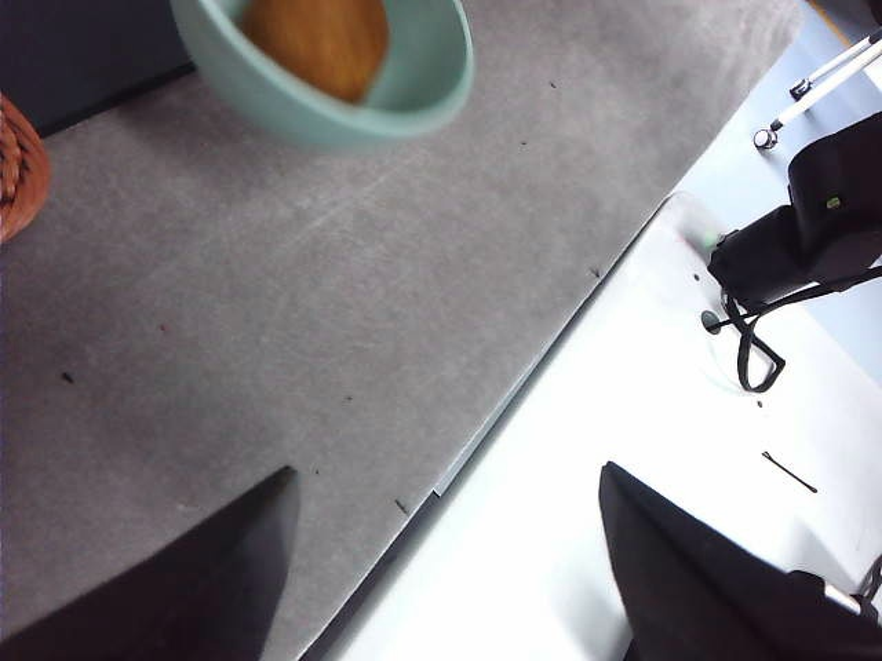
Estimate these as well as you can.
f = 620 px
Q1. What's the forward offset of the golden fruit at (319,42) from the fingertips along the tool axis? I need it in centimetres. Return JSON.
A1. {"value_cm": 19.5}

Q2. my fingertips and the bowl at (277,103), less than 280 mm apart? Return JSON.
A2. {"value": true}

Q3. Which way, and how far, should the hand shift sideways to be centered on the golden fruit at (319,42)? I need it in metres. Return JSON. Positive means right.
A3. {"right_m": -0.058}

